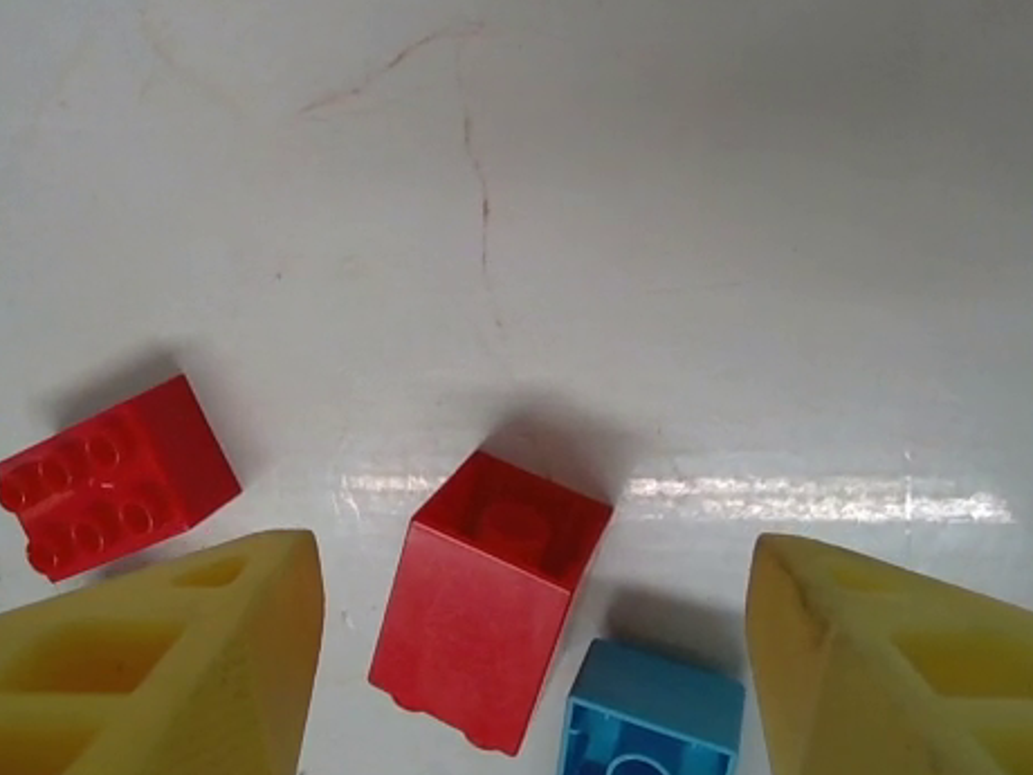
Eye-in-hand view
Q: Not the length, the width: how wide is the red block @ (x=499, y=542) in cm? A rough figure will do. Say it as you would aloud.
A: Three centimetres.
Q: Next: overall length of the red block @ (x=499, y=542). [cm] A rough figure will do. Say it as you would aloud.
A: Five centimetres.
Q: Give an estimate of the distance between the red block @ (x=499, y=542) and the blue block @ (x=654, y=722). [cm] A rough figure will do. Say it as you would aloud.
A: Four centimetres.
